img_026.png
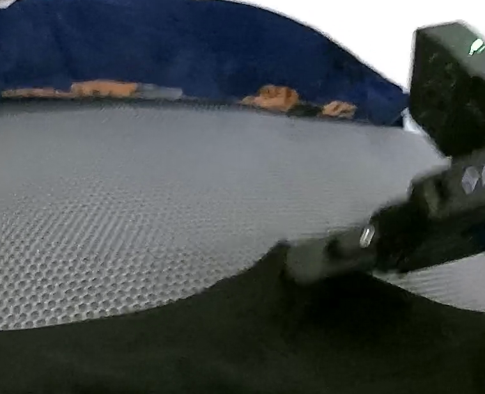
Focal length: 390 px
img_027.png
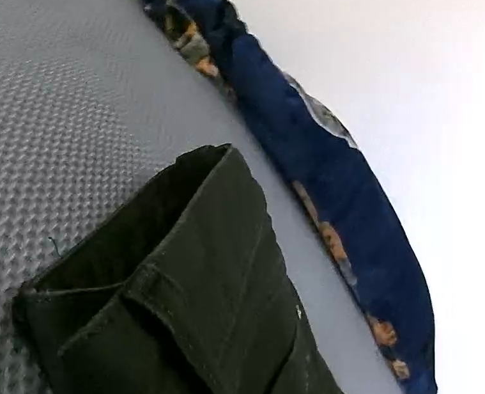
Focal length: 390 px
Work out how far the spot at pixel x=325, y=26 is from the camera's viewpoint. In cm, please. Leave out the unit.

53.4

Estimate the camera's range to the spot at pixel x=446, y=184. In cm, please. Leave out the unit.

58.9

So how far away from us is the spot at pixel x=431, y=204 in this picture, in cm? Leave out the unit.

60.2

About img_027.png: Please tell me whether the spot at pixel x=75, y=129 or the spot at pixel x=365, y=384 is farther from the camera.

spot at pixel x=365, y=384

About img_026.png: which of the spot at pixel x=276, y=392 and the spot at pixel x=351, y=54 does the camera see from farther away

spot at pixel x=351, y=54

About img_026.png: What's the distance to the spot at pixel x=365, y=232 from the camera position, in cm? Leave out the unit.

17.1

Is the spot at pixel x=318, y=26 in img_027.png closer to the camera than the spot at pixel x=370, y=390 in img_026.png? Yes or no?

no

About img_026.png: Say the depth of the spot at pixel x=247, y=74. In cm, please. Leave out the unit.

40.5

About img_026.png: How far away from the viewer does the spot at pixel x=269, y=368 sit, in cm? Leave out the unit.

16.3

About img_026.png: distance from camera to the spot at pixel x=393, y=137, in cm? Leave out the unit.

53.8

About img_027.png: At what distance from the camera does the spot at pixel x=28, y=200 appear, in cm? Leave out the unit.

14.5

